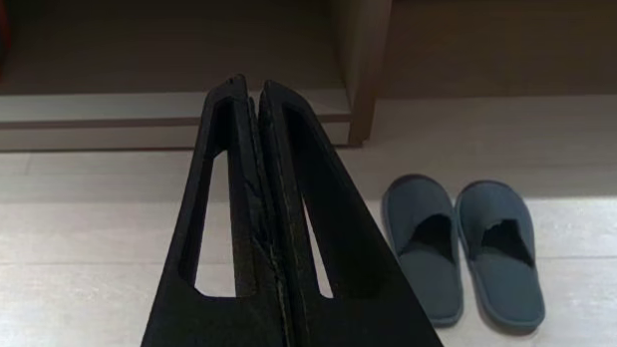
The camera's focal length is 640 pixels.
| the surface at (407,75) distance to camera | 1.3 meters |
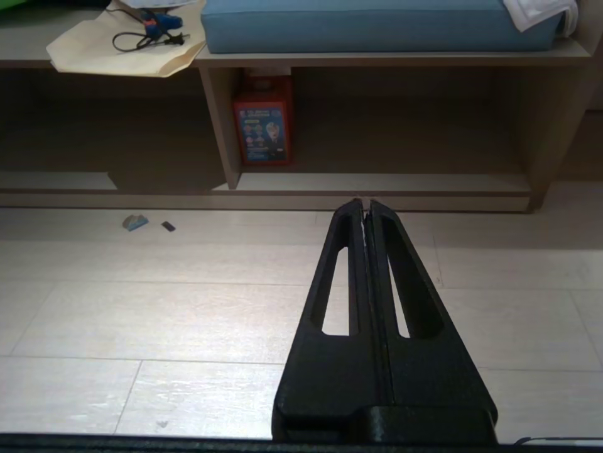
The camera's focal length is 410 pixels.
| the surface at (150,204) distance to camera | 1.2 meters |
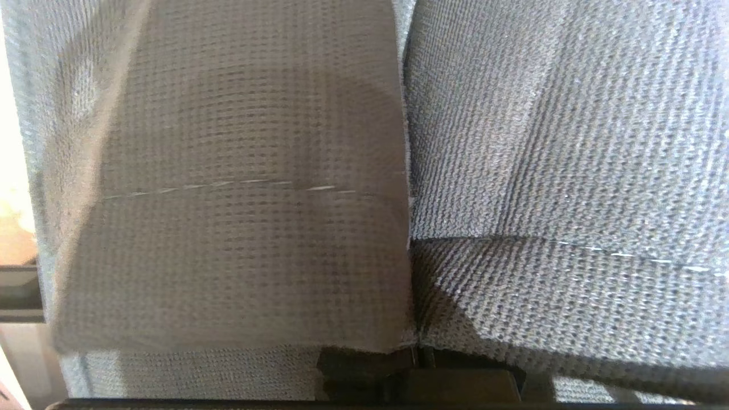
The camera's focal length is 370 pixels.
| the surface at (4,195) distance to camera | 0.5 meters |
